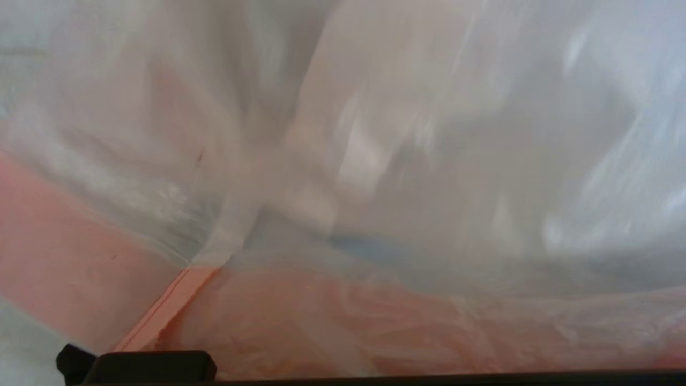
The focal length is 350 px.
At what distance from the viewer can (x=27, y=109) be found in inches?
11.74

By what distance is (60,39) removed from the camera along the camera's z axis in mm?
282

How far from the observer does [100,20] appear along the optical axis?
276 mm

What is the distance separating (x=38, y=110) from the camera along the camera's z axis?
0.298 m

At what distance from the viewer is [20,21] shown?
0.271 metres

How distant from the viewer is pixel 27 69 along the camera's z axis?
0.289 meters

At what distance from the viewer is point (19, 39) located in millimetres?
278

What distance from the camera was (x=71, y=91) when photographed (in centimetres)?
29.7
